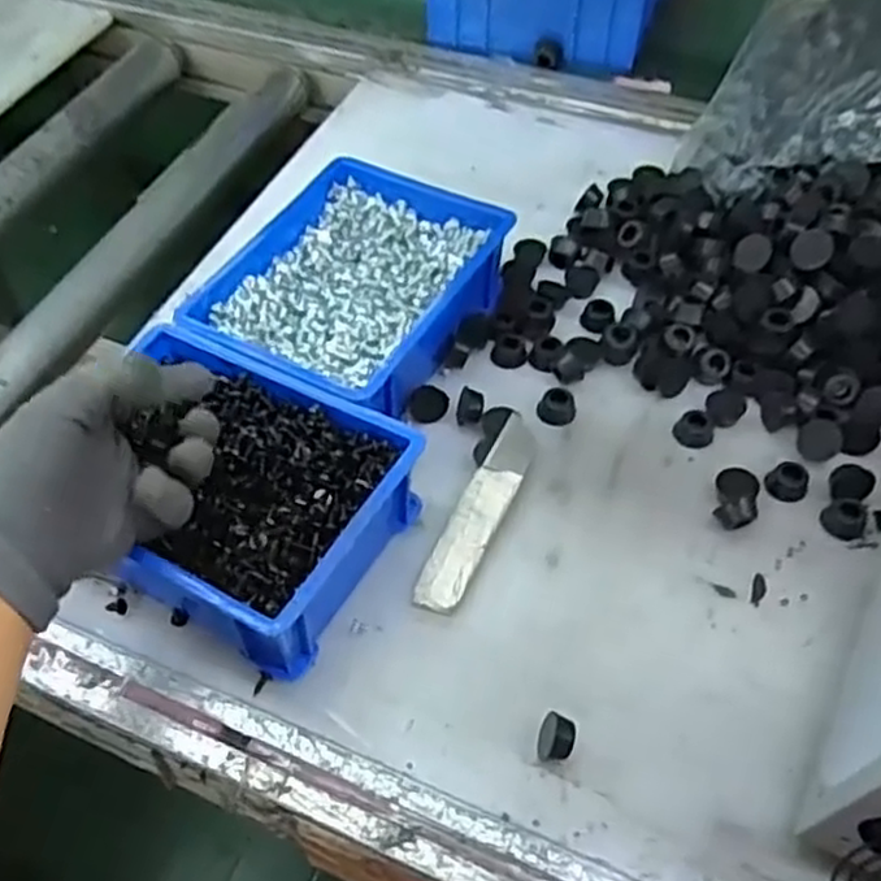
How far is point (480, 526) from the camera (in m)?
0.510
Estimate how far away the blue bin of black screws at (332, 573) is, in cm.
50.0
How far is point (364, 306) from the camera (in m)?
0.559
